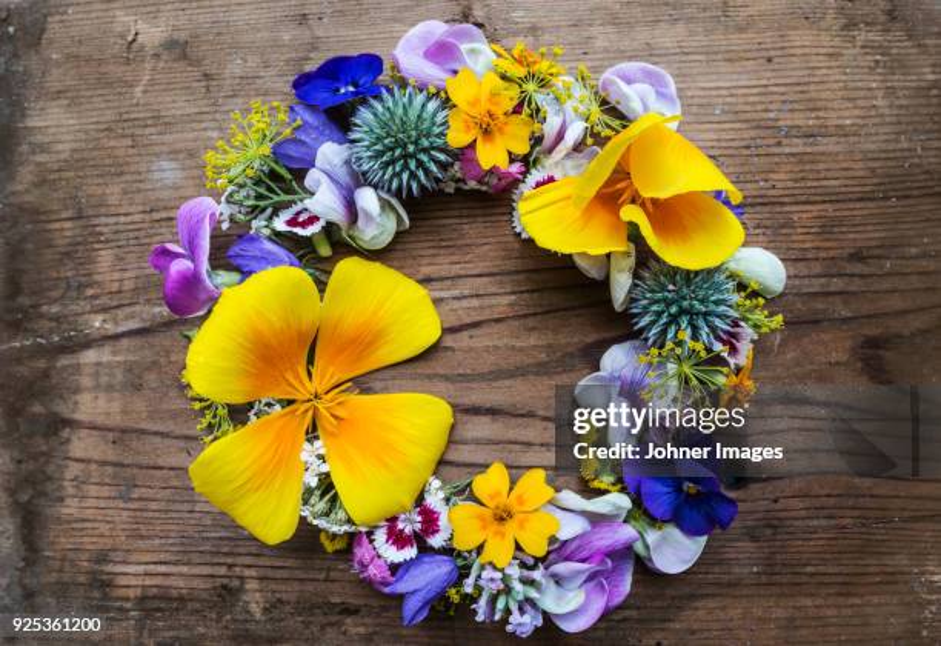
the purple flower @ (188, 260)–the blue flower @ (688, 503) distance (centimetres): 15.6
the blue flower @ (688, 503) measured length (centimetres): 2.9
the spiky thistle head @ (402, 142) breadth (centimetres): 3.0
